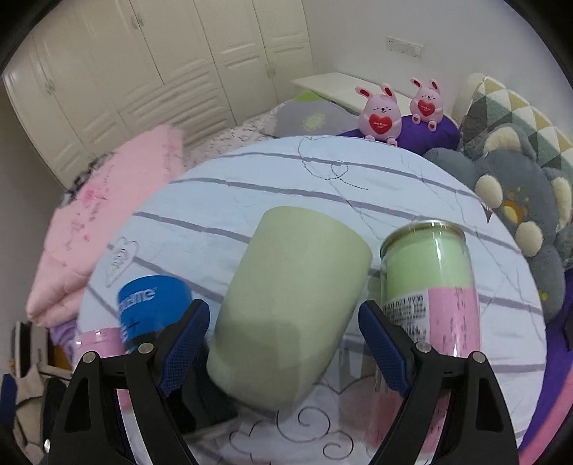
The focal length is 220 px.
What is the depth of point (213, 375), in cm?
10.0
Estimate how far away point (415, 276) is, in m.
0.105
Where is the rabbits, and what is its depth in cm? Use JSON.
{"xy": [381, 114], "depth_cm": 42.1}
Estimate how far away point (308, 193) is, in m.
0.227
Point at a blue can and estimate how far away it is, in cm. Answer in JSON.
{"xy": [150, 308], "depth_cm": 12.3}
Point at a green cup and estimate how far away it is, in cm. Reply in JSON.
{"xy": [287, 308], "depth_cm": 10.3}
